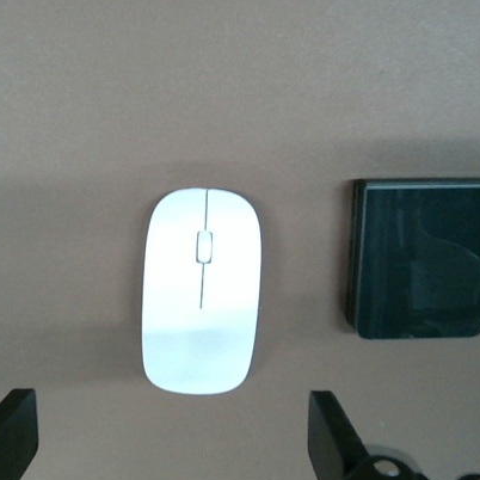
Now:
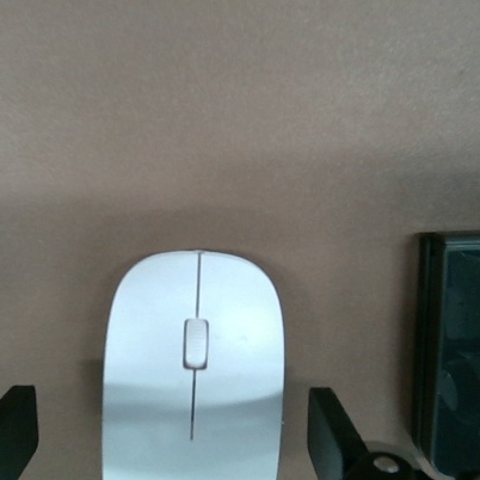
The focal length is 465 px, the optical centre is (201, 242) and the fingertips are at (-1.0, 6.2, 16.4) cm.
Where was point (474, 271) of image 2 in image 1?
[384, 203]
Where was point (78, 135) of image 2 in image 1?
[126, 109]
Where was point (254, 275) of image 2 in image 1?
[243, 204]
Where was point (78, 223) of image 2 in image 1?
[124, 170]
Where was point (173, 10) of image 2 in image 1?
[191, 26]
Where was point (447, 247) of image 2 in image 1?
[366, 187]
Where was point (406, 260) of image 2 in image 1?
[343, 197]
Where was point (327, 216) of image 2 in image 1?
[291, 167]
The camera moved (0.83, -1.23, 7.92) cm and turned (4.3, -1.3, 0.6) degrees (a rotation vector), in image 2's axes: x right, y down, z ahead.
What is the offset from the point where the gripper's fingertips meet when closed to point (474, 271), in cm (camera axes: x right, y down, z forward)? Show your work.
Match in image 1: (384, 203)
Lens distortion: small
With the camera's turn undone = (384, 203) rotated by (-4.3, 1.3, -0.6) degrees = (395, 236)
Disparity in x = 395 - 474 = -79 px
Pixels from centre = 395 - 201 = 194 px
Depth = (focal length * move right - pixels from centre * move ahead) / disparity = (465 * 0.83 - 194 * 7.92) / (-79) = (385.95 - 1536.48) / (-79) = -1150.53 / (-79) = 14.6 cm
Right of the camera = (x - centre x) * depth / focal length = (474 - 201) * 14.6 / 465 = 8.6 cm
Down from the camera = (y - centre y) * depth / focal length = (271 - 242) * 14.6 / 465 = 0.9 cm
From the fingertips = (right, down, depth) - fingertips = (8.6, 0.9, 14.6) - (-1.0, 6.2, 16.4) = (9.6, -5.3, -1.8) cm
Would closing now pinch that exact spot? no
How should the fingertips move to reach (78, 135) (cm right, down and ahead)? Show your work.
Match in image 1: (126, 109)
Lens distortion: small
With the camera's turn undone = (126, 109) rotated by (-4.3, 1.3, -0.6) degrees = (137, 147)
Disparity in x = 137 - 78 = 59 px
Pixels from centre = 137 - 201 = -64 px
Depth = (focal length * move right - pixels from centre * move ahead) / disparity = (465 * 0.83 - (-64) * 7.92) / 59 = (385.95 - (-506.88)) / 59 = 892.83 / 59 = 15.1 cm
Right of the camera = (x - centre x) * depth / focal length = (78 - 201) * 15.1 / 465 = -4.0 cm
Down from the camera = (y - centre y) * depth / focal length = (135 - 242) * 15.1 / 465 = -3.5 cm
From the fingertips = (right, down, depth) - fingertips = (-4.0, -3.5, 15.1) - (-1.0, 6.2, 16.4) = (-3.0, -9.7, -1.3) cm
Would closing now pinch that exact spot? no
